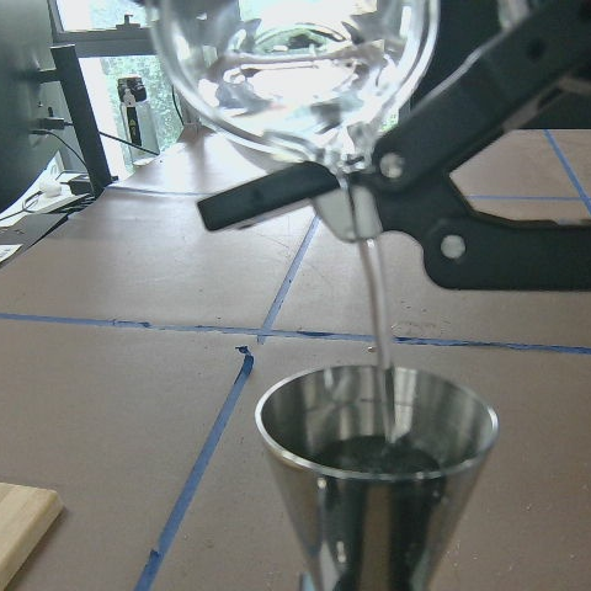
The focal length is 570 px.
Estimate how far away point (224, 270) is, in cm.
73.9
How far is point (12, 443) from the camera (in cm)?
48.3
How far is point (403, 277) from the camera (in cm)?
69.3
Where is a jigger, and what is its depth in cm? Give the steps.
Position in the image: (373, 528)
Opposite edges: (276, 478), (477, 478)
Size in the image = 477 - 276 = 201 px
Physical size ~ 6.9 cm
Distance from the camera = focal length * physical size / size in the image = 570 * 6.9 / 201 = 19.6 cm
